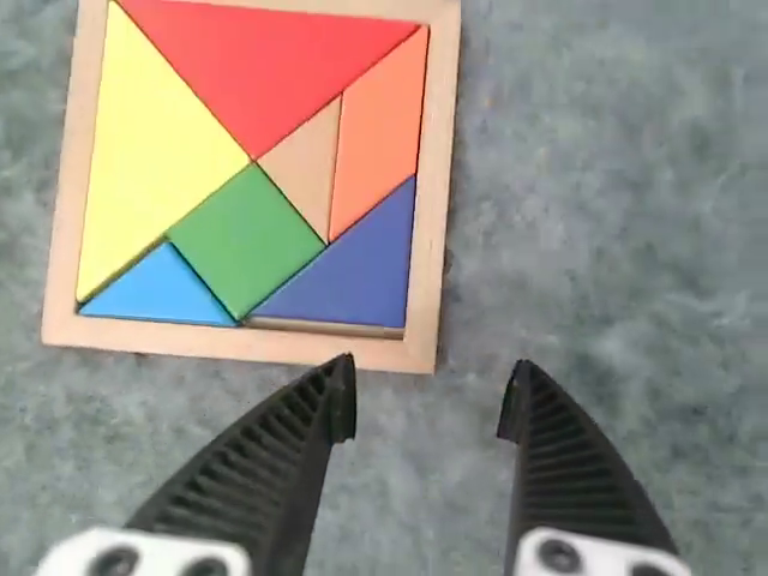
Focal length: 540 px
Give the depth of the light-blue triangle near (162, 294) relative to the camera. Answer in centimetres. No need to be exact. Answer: 17 cm from the camera.
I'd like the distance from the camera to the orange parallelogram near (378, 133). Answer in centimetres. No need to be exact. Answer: Estimated at 17 cm.
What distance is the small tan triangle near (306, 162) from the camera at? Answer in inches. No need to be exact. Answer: 7 in from the camera.
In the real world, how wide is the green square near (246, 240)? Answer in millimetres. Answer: About 35 mm.
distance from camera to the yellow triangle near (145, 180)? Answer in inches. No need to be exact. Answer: Estimated at 7 in.
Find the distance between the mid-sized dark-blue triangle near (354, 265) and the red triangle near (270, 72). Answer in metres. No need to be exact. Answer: 0.07 m
